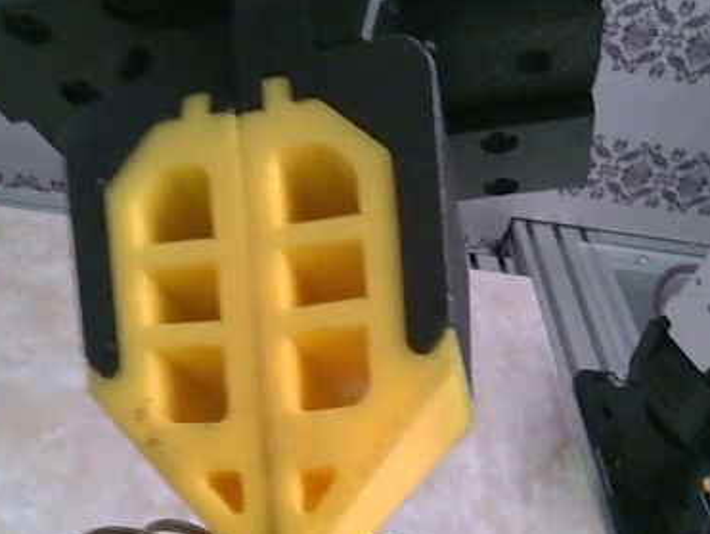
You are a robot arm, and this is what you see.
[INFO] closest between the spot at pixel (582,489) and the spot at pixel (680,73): the spot at pixel (582,489)
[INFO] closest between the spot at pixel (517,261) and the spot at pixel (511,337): the spot at pixel (511,337)
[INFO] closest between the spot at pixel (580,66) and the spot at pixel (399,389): the spot at pixel (399,389)
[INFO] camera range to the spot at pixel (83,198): 10.3 cm
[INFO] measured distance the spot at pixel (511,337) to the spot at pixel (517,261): 12.6 cm
